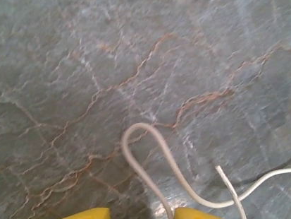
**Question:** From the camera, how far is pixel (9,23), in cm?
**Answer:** 8.2 centimetres.

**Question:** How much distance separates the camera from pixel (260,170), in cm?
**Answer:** 12.2 centimetres.

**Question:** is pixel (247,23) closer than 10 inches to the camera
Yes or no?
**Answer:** Yes.

